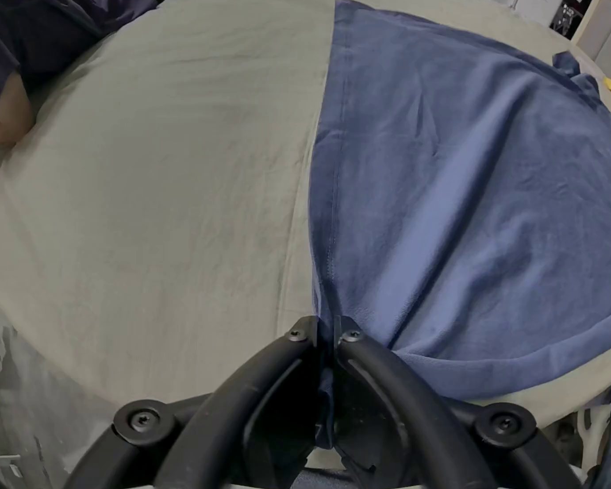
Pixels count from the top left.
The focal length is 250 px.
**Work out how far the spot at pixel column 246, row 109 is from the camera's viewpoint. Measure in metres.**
0.178

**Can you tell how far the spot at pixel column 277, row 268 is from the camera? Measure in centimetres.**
13.9

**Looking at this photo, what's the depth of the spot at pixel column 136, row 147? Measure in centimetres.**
17.0

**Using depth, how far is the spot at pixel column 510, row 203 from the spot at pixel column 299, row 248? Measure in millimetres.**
160

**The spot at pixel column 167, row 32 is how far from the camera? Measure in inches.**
9.9

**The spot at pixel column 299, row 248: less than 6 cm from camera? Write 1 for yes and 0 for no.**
0

